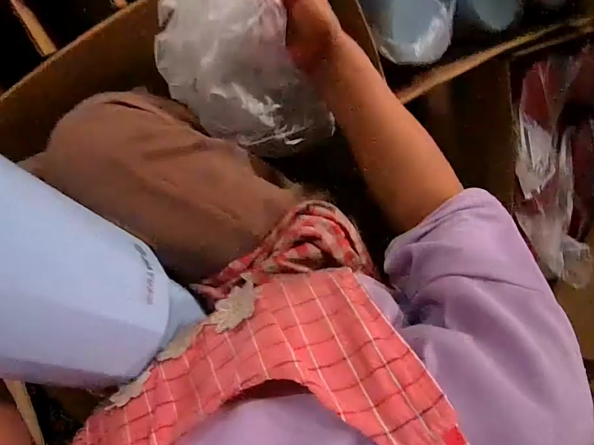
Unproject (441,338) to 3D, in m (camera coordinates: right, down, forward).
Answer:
(0.086, 0.066, 0.221)

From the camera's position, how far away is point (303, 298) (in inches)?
10.66

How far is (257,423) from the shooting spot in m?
0.21

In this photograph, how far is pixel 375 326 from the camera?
0.23m

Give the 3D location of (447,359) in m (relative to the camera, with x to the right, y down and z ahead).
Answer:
(0.086, 0.074, 0.206)

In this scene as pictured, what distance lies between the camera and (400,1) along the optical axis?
43.3cm

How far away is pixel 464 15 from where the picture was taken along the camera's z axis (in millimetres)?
470

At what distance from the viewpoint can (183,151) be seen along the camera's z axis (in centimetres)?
29.8

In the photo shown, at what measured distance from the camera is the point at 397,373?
0.675ft

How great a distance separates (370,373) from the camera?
211 millimetres

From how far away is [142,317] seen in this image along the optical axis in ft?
0.81

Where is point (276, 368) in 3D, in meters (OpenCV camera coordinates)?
(-0.008, 0.079, 0.213)

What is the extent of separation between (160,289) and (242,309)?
5.9 cm
